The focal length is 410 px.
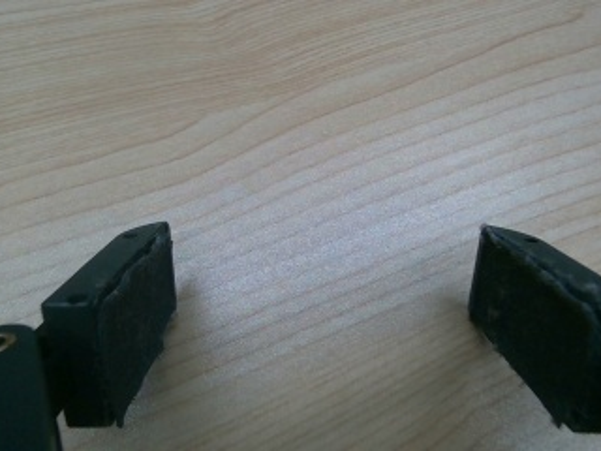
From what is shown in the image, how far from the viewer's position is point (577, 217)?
13.1 centimetres

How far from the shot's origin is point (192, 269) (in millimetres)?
116

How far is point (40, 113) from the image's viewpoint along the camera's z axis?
13.5 centimetres

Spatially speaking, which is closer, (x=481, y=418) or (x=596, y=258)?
(x=481, y=418)

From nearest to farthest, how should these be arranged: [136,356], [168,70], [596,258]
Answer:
[136,356] → [596,258] → [168,70]

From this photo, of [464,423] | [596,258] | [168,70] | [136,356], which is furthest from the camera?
[168,70]

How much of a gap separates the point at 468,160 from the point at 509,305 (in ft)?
0.22

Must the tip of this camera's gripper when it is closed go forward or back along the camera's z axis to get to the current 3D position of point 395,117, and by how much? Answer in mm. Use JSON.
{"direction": "forward", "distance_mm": 29}

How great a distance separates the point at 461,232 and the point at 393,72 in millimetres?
66

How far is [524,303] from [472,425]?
43mm

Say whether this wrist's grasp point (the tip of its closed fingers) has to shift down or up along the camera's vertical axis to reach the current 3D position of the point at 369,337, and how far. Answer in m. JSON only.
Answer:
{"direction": "down", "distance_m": 0.023}

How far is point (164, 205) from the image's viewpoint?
0.406ft

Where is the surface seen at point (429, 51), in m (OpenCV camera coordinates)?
(0.049, -0.067, 0.158)

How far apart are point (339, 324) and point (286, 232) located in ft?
0.10

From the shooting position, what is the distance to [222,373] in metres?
0.10

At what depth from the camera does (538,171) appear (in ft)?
0.45

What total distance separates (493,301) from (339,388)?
0.143 ft

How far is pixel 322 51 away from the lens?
0.509 ft

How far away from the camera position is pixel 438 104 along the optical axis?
0.15 metres

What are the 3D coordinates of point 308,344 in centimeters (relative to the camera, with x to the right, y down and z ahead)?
(0.2, 3.2, 11.0)

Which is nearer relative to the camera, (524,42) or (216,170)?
(216,170)

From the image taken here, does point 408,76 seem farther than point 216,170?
Yes

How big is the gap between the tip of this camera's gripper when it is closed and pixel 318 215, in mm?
16

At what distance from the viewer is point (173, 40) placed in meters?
0.15

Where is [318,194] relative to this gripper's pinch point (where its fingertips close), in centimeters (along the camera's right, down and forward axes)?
(0.1, -1.7, 1.5)

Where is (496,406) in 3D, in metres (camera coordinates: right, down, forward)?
(0.050, 0.046, 0.105)

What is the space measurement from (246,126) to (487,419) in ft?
0.36
